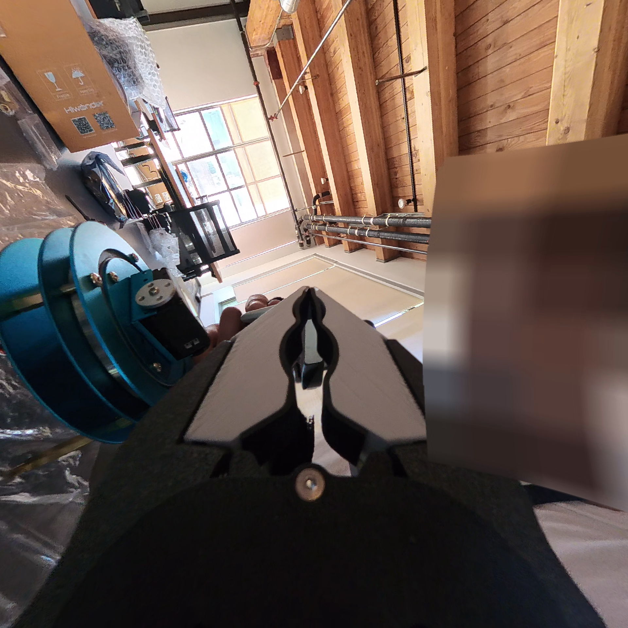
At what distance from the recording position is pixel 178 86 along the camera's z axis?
4.898 m

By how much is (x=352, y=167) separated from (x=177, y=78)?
3.640 m

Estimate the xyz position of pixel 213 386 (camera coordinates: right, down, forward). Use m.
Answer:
(-0.029, 0.021, 0.077)

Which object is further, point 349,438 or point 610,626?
point 610,626

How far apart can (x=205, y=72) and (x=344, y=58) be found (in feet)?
10.598

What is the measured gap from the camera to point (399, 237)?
3312mm

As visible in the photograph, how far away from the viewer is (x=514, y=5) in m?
1.915

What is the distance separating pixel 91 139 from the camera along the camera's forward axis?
331mm

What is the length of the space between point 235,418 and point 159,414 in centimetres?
2.0

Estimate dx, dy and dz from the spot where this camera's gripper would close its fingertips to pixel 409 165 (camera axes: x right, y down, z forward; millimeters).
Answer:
(1231, -1908, 3262)

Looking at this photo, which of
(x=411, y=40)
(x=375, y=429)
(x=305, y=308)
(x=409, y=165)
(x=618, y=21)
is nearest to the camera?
(x=375, y=429)

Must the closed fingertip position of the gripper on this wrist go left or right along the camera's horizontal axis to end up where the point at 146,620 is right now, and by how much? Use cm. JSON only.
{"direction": "left", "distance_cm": 2.3}

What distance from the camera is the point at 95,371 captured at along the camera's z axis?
109mm

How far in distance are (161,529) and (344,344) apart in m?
0.066

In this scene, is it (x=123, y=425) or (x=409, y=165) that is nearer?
(x=123, y=425)

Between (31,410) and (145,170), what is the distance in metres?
5.539

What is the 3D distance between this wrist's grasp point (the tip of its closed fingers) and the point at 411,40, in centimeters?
349.2

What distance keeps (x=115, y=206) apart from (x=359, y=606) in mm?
481

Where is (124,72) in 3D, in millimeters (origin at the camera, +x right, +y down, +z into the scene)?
(-327, -417, 454)

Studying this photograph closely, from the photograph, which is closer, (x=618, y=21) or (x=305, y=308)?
(x=305, y=308)

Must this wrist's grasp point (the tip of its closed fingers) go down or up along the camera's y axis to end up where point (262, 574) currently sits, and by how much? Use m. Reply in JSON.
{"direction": "down", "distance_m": 0.055}

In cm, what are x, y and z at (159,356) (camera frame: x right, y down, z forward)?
(-8.7, 2.4, 14.9)

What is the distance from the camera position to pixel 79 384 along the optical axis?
11.0 centimetres

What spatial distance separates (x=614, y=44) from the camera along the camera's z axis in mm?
1449

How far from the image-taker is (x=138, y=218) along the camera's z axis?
475 mm

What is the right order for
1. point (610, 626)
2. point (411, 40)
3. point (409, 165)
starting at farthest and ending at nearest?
point (409, 165) > point (411, 40) > point (610, 626)

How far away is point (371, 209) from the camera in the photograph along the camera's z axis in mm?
4023
